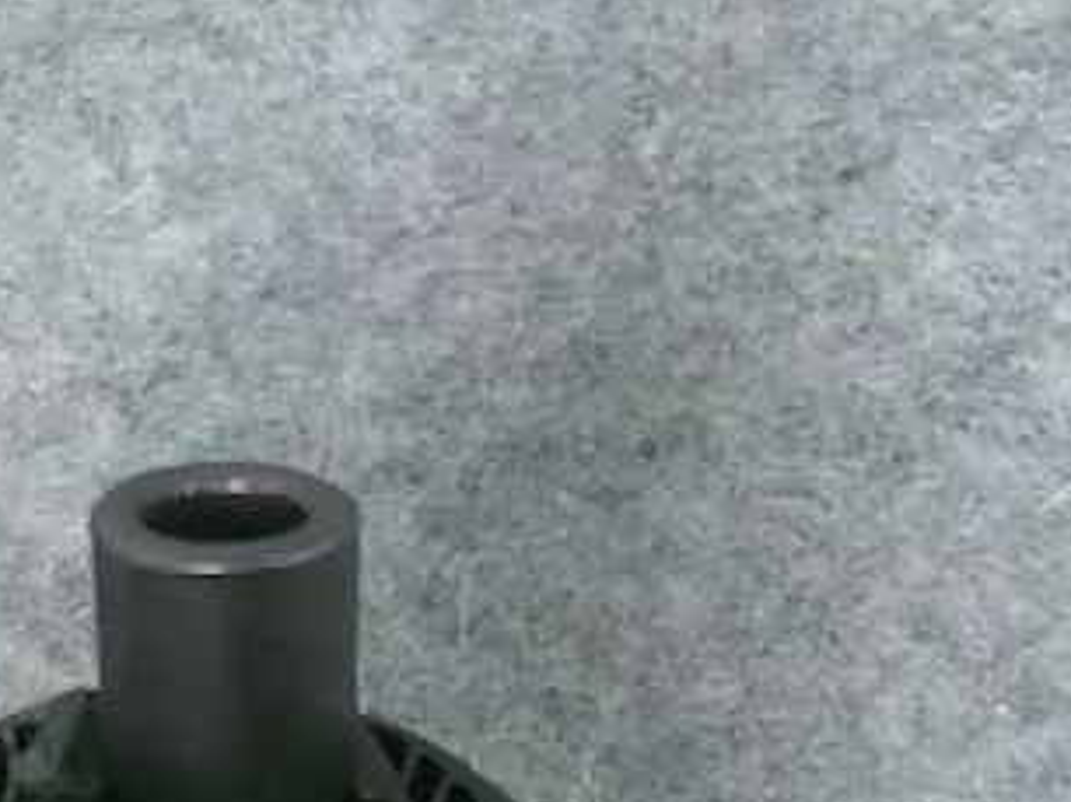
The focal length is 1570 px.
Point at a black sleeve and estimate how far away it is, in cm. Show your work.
Location: (225, 635)
Edges: (103, 733), (355, 733)
Span in the image = 355 − 103 = 252 px
Real span ≈ 1.9 cm
Distance from the camera = focal length × real span ÷ span in the image = 1570 × 1.9 ÷ 252 = 11.8 cm
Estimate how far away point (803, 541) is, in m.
0.228
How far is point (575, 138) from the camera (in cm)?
25.4
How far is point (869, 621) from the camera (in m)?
0.224
